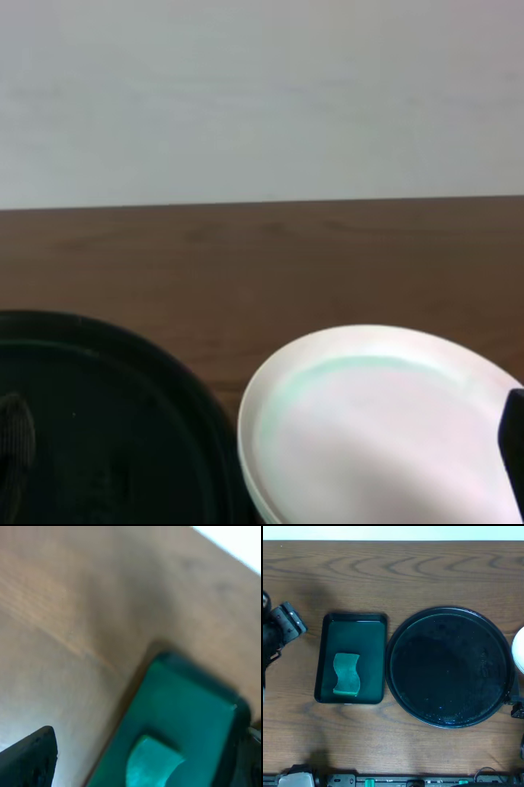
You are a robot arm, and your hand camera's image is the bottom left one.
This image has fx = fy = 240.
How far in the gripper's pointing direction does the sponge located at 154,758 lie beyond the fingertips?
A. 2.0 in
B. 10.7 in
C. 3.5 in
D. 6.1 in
D. 6.1 in

